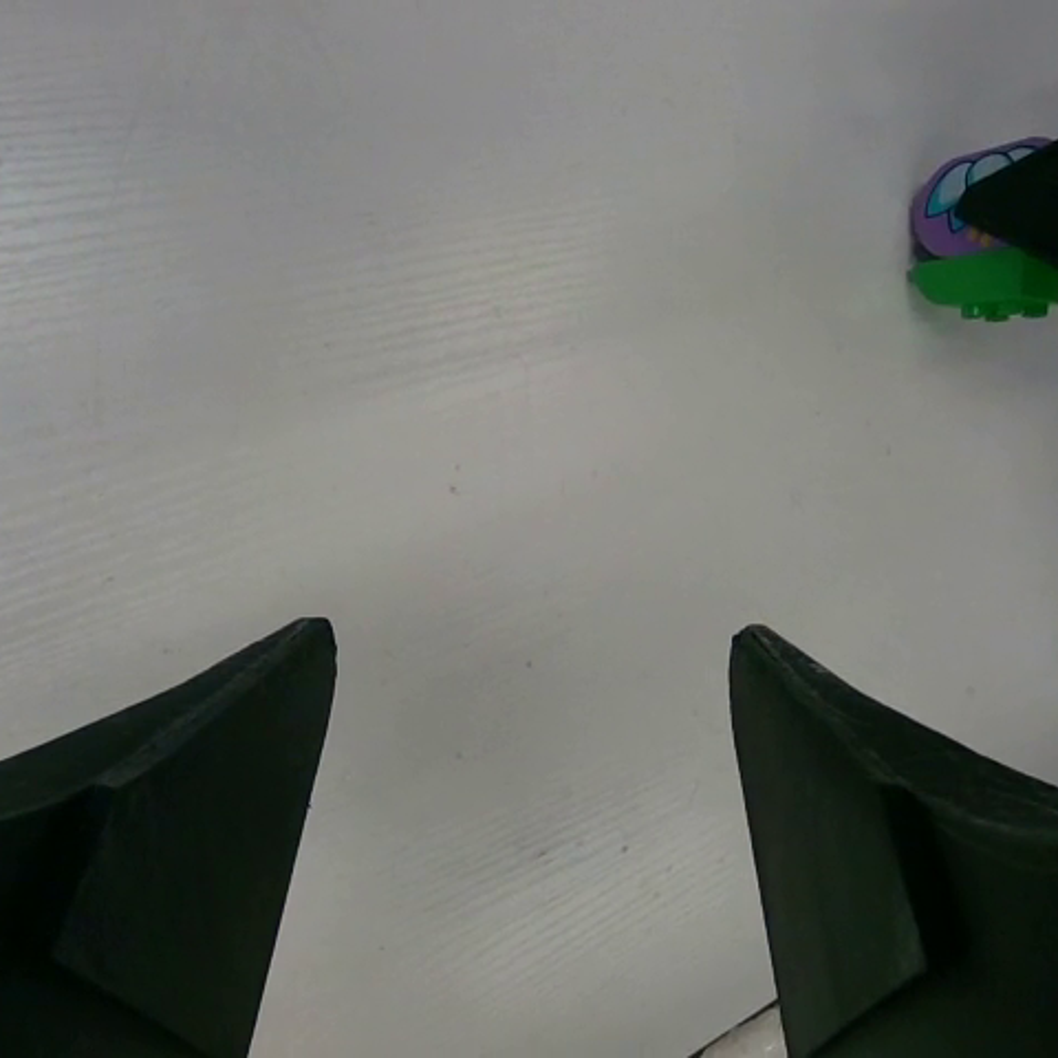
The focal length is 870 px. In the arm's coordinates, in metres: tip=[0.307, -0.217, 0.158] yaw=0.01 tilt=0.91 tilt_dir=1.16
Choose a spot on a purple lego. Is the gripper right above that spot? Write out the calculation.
Purple lego: pixel (948, 195)
Going straight down, the gripper lands at: (338, 564)
Gap right in the picture ≈ 0.234 m
Gap up in the picture ≈ 0.139 m
Picture right, in the arm's axes = (cos(yaw), sin(yaw)) = (cos(0.01), sin(0.01)) = (1.000, 0.010)
Picture up, in the arm's axes = (-sin(yaw), cos(yaw)) = (-0.010, 1.000)
Move = gap right × picture right + gap up × picture up = 0.234 × (1.000, 0.010) + 0.139 × (-0.010, 1.000) = (0.233, 0.141) m
Target = tip + move = (0.307, -0.217) + (0.233, 0.141) = (0.540, -0.076) m
Distance to move = √(0.233² + 0.141²) = 0.272 m
Lined up (within 0.02 m)? 0.272 ≥ 0.02, so no
